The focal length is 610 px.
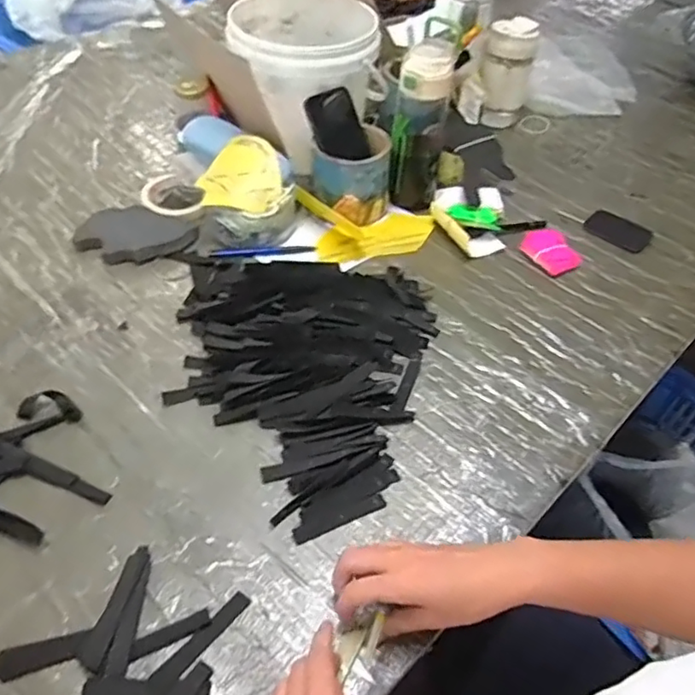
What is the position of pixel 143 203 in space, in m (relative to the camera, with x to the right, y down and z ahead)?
(-0.282, -0.200, 0.846)

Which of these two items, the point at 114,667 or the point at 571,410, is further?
the point at 571,410

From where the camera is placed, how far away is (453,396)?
667mm

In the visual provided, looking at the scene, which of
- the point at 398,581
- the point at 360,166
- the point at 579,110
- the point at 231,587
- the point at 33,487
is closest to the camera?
the point at 398,581

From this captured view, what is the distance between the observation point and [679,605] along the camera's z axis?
429 millimetres

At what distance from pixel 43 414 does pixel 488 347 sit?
0.487 m

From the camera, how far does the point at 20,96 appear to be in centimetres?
103.1

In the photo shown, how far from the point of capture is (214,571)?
0.523m

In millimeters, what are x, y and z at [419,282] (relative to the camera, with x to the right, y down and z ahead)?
(92, -84, 781)

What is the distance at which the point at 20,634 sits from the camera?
480 mm

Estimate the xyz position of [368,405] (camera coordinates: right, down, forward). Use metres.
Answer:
(0.022, 0.060, 0.633)

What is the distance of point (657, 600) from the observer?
0.433m

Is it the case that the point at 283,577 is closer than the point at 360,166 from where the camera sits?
Yes

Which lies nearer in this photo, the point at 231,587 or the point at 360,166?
the point at 231,587

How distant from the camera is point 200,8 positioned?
1296mm

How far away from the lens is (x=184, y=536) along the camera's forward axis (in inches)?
21.40

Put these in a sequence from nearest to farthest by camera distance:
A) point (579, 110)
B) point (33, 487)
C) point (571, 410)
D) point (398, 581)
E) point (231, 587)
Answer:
point (398, 581), point (231, 587), point (33, 487), point (571, 410), point (579, 110)

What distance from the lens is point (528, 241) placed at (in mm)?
841

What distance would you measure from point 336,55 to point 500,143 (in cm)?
30.5

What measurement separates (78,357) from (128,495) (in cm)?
19.0

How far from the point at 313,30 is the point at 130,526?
77.3 cm

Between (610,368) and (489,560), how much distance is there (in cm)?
33.2

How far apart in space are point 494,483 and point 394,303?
0.837 feet
